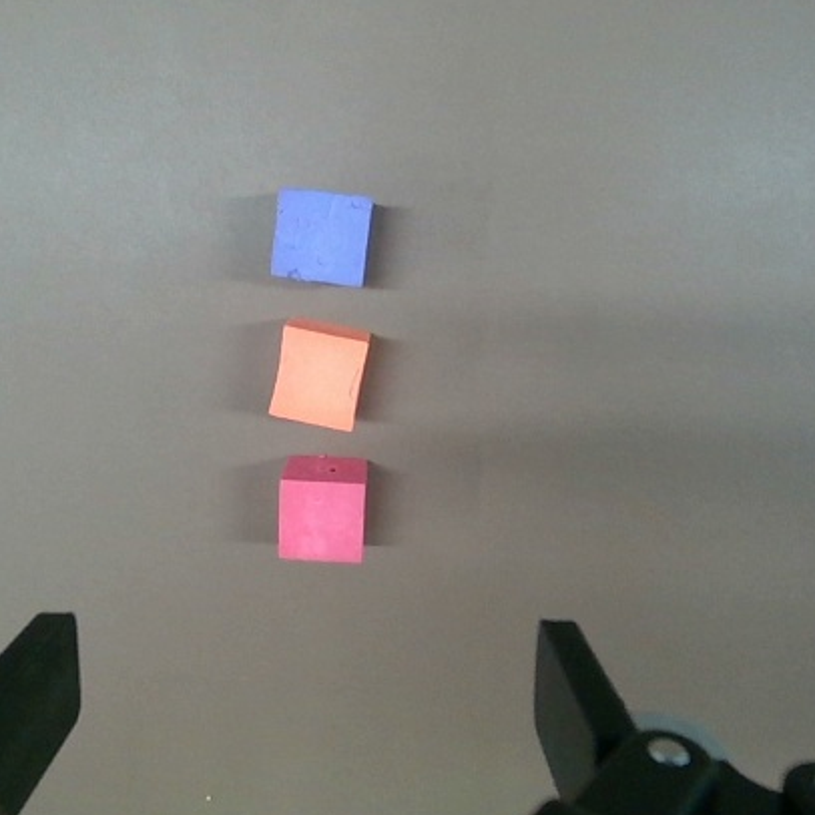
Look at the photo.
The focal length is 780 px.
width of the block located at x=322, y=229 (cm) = 6.1
